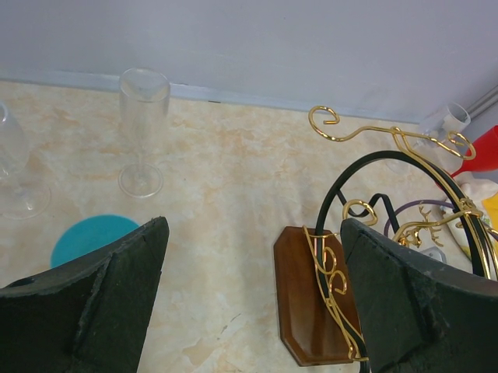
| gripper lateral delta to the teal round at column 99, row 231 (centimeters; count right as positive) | -15.3 |
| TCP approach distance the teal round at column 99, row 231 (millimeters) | 76 |
